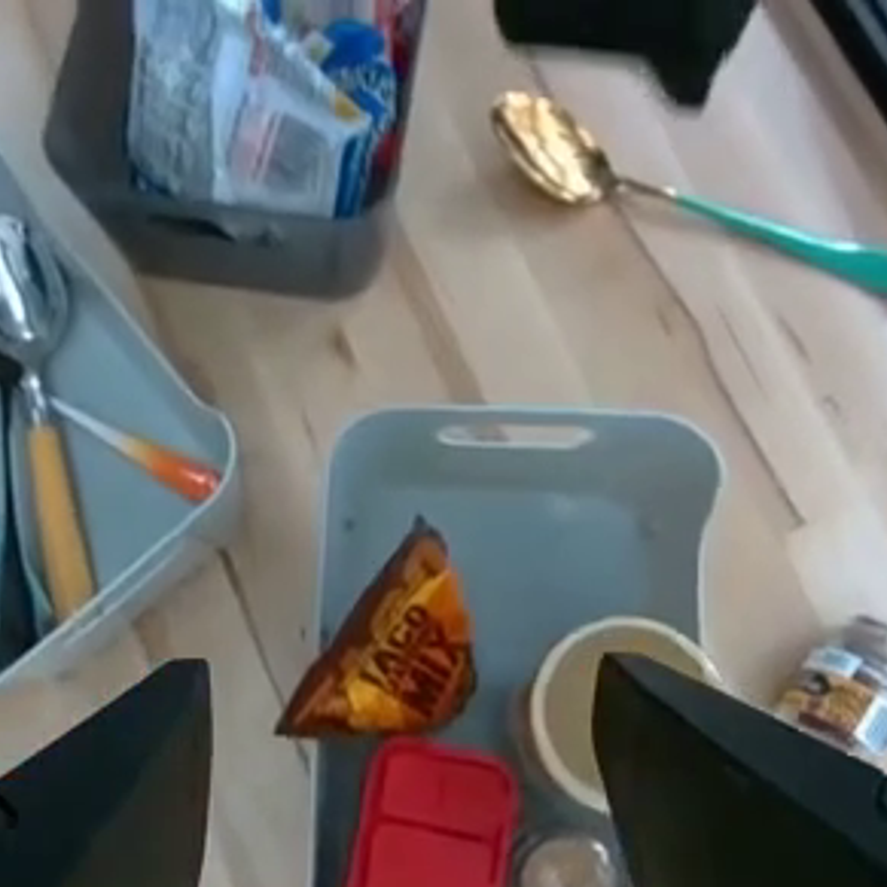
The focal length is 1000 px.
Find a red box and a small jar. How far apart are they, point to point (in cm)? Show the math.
Red box: at (431, 854), depth ≈ 31.2 cm
Small jar: at (858, 684), depth ≈ 36.3 cm
Difference in the image plane ≈ 16.9 cm
Depth difference = 36.3 − 31.2 = 5.1 cm
Distance = √(difference in the image plane² + depth difference²) = √(16.9² + 5.1²) = 17.7 cm
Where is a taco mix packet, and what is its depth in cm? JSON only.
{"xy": [382, 647], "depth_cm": 33.3}
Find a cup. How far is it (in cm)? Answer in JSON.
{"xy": [565, 708], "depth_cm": 29.4}
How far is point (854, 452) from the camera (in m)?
0.423
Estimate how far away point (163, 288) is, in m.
0.454
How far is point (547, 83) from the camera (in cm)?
47.1
